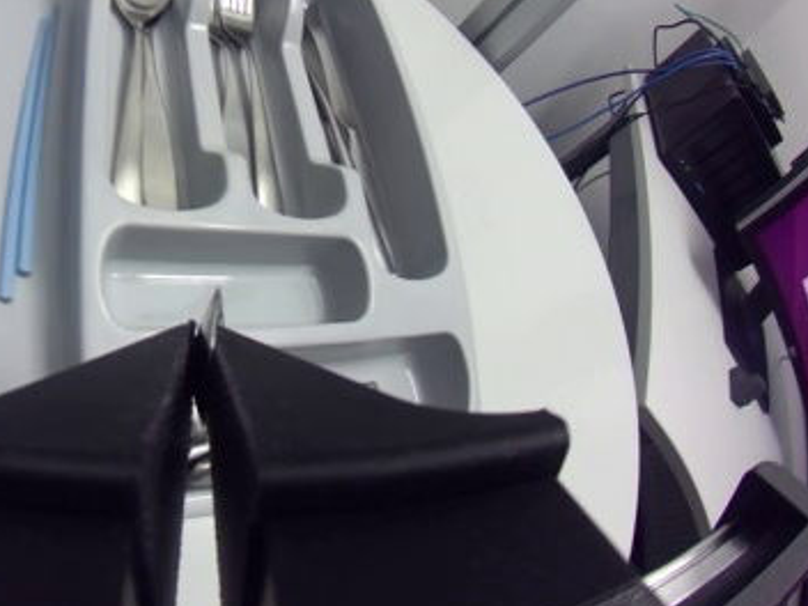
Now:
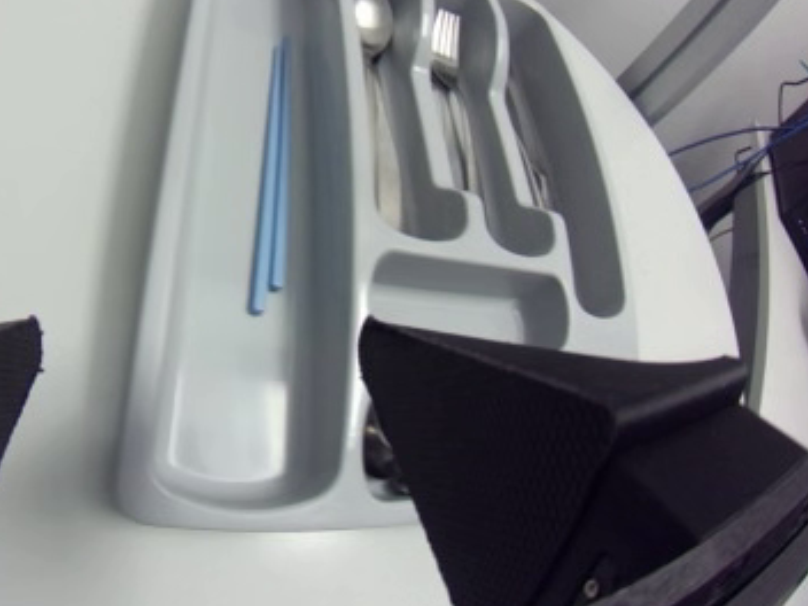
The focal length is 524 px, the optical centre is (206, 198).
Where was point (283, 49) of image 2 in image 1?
[51, 20]
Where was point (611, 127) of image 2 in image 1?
[447, 75]
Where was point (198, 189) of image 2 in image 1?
out of view
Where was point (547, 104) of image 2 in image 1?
[356, 53]
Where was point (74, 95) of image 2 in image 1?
out of view
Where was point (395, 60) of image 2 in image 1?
[175, 20]
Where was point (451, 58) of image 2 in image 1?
[244, 13]
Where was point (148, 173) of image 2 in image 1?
out of view
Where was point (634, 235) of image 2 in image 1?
[472, 184]
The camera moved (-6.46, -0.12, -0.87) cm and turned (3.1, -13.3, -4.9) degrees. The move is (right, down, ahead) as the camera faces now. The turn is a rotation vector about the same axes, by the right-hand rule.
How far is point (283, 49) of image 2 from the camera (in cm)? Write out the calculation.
Same point in image 1: (51, 20)
Lens distortion: too large to triangulate
Depth ≈ 32.8 cm
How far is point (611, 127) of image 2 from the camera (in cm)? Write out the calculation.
Same point in image 1: (447, 75)
Lens distortion: too large to triangulate
Depth ≈ 38.9 cm
